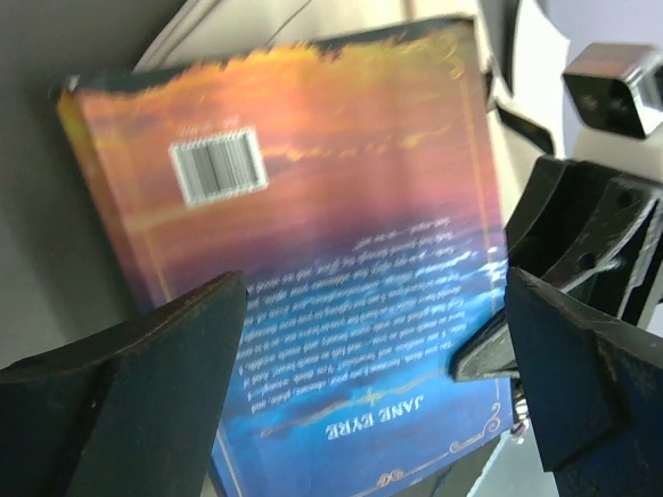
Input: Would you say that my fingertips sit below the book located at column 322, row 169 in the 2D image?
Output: Yes.
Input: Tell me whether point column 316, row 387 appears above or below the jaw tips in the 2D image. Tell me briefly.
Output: In the 2D image, point column 316, row 387 is below the jaw tips.
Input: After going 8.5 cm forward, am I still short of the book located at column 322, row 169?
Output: No.
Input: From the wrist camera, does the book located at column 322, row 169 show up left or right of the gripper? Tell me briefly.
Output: left
